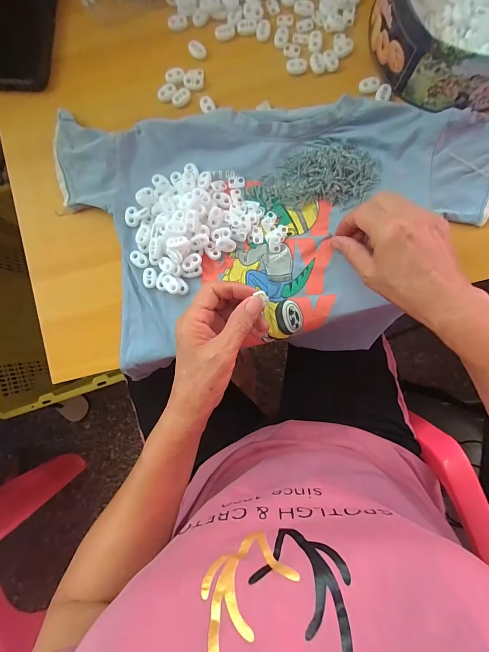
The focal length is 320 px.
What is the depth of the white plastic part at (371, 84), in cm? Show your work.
Opposite edges: (358, 85), (380, 85)
Actual size: about 2.5 cm
Apparent size = 380 - 358 = 22 px
Distance = focal length * actual size / apparent size = 320 * 2.5 / 22 = 36.4 cm
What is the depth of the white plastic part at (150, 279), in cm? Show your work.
Opposite edges: (150, 267), (150, 289)
Actual size: about 2.4 cm
Apparent size = 289 - 267 = 22 px
Distance = focal length * actual size / apparent size = 320 * 2.4 / 22 = 34.9 cm
